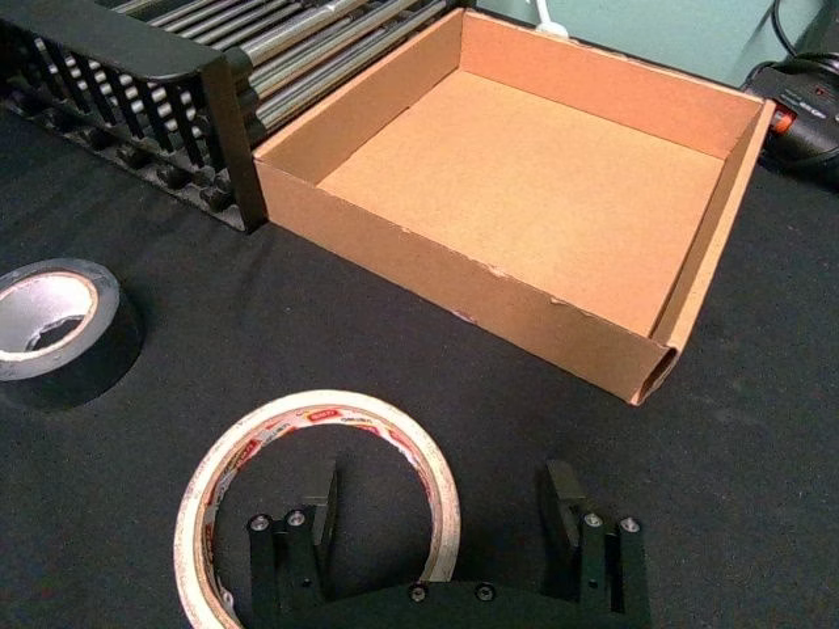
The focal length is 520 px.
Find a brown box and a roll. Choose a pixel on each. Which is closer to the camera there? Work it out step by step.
Brown box: at (543, 184), depth ≈ 29.1 cm
Roll: at (83, 361), depth ≈ 19.0 cm
Depths: 19.0 < 29.1
Closer: roll
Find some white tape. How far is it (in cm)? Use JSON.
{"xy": [207, 603], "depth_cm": 15.0}
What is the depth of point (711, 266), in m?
0.201
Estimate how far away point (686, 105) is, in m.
0.304
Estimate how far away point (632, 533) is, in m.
0.149
